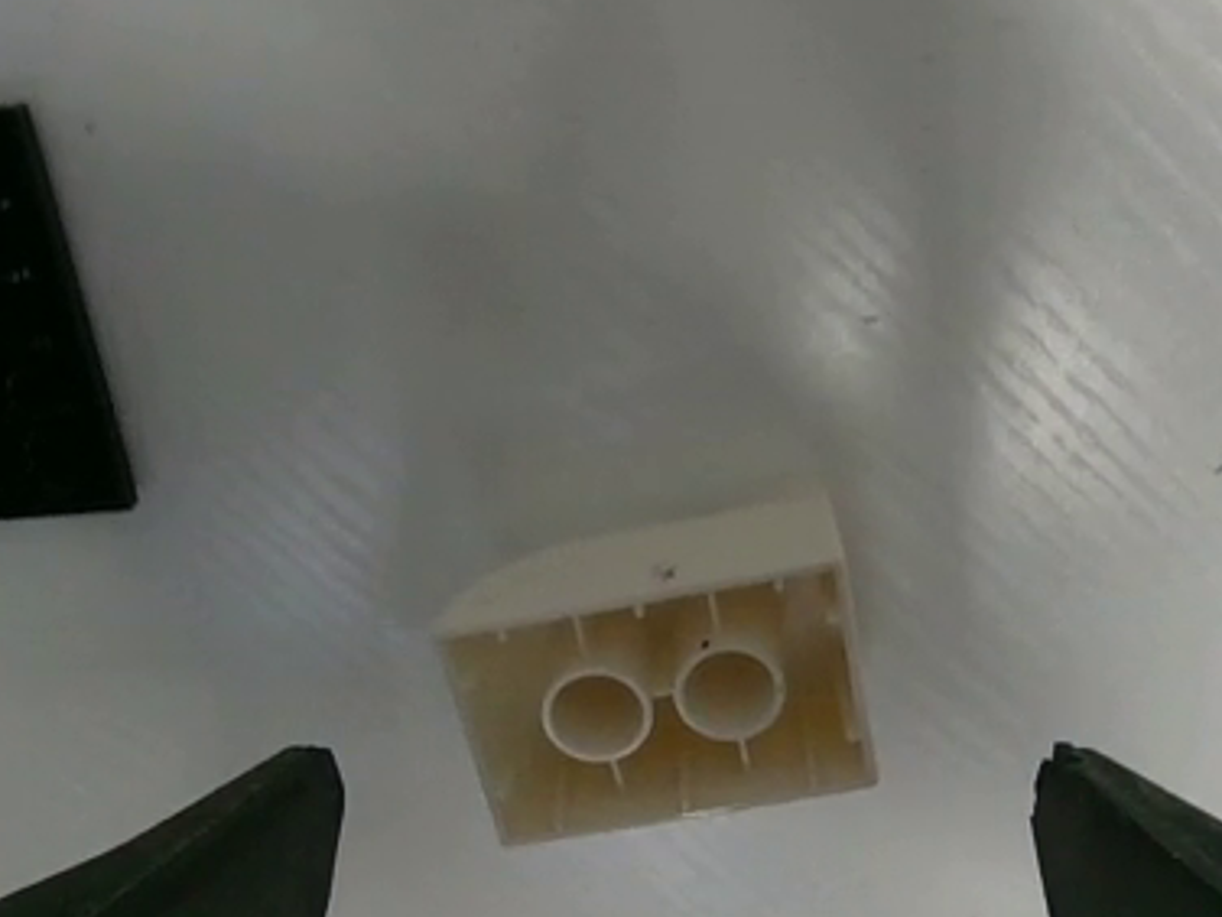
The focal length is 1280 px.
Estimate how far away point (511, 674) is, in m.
0.151
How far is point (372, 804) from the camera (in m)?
0.182
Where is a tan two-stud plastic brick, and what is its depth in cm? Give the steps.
Pixel: (651, 677)
Edge pixels: (462, 708), (849, 640)
Apparent size = sqrt((849 - 462)**2 + (708 - 640)**2) = 393 px
Real size ~ 4.6 cm
Depth = focal length * real size / apparent size = 1280 * 4.6 / 393 = 15.0 cm
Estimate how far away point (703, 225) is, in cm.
14.8
